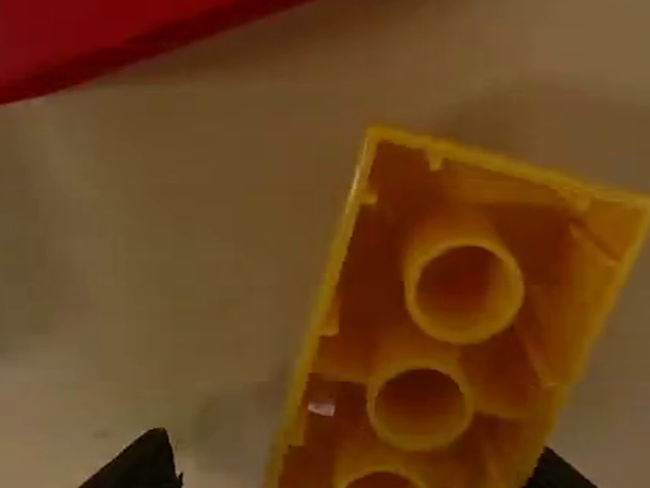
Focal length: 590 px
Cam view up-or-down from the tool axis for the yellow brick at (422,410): up
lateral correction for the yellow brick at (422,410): right
